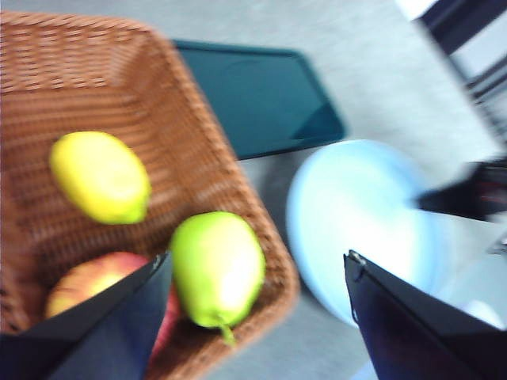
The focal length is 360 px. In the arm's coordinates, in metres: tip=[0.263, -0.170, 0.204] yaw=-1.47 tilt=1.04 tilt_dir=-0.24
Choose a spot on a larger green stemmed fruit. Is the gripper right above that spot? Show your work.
Larger green stemmed fruit: at (219, 263)
Spot straight below the gripper: (135, 348)
Gap right in the picture ≈ 0.030 m
Gap up in the picture ≈ 0.045 m
Picture right, in the arm's axes = (cos(yaw), sin(yaw)) = (cos(-1.47), sin(-1.47)) = (0.101, -0.995)
Picture up, in the arm's axes = (-sin(yaw), cos(yaw)) = (0.995, 0.101)
Move = gap right × picture right + gap up × picture up = 0.030 × (0.101, -0.995) + 0.045 × (0.995, 0.101) = (0.048, -0.025) m
New position = tip + move = (0.263, -0.170) + (0.048, -0.025) = (0.311, -0.195) m
Distance to move = √(0.048² + (-0.025)²) = 0.054 m
Lined up (within 0.02 m)? 0.054 ≥ 0.02, so no
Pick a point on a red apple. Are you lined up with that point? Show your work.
Red apple: at (96, 275)
Spot straight below the gripper: (135, 348)
Gap right in the picture ≈ -0.045 m
Gap up in the picture ≈ 0.025 m
Picture right, in the arm's axes = (cos(yaw), sin(yaw)) = (cos(-1.47), sin(-1.47)) = (0.101, -0.995)
Picture up, in the arm's axes = (-sin(yaw), cos(yaw)) = (0.995, 0.101)
Move = gap right × picture right + gap up × picture up = -0.045 × (0.101, -0.995) + 0.025 × (0.995, 0.101) = (0.020, 0.047) m
New position = tip + move = (0.263, -0.170) + (0.020, 0.047) = (0.283, -0.123) m
Distance to move = √(0.020² + 0.047²) = 0.051 m
Lined up (within 0.02 m)? 0.051 ≥ 0.02, so no
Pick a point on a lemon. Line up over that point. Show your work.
Lemon: at (99, 173)
Spot straight below the gripper: (135, 348)
Gap right in the picture ≈ -0.058 m
Gap up in the picture ≈ 0.098 m
Picture right, in the arm's axes = (cos(yaw), sin(yaw)) = (cos(-1.47), sin(-1.47)) = (0.101, -0.995)
Picture up, in the arm's axes = (-sin(yaw), cos(yaw)) = (0.995, 0.101)
Move = gap right × picture right + gap up × picture up = -0.058 × (0.101, -0.995) + 0.098 × (0.995, 0.101) = (0.092, 0.068) m
New position = tip + move = (0.263, -0.170) + (0.092, 0.068) = (0.355, -0.102) m
Distance to move = √(0.092² + 0.068²) = 0.114 m
Lined up already (within 0.02 m)? 0.114 ≥ 0.02, so no
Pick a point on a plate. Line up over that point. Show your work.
Plate: at (354, 190)
Spot straight below the gripper: (135, 348)
Gap right in the picture ≈ 0.254 m
Gap up in the picture ≈ 0.222 m
Picture right, in the arm's axes = (cos(yaw), sin(yaw)) = (cos(-1.47), sin(-1.47)) = (0.101, -0.995)
Picture up, in the arm's axes = (-sin(yaw), cos(yaw)) = (0.995, 0.101)
Move = gap right × picture right + gap up × picture up = 0.254 × (0.101, -0.995) + 0.222 × (0.995, 0.101) = (0.247, -0.230) m
New position = tip + move = (0.263, -0.170) + (0.247, -0.230) = (0.510, -0.400) m
Distance to move = √(0.247² + (-0.230)²) = 0.338 m
Lined up already (within 0.02 m)? 0.338 ≥ 0.02, so no
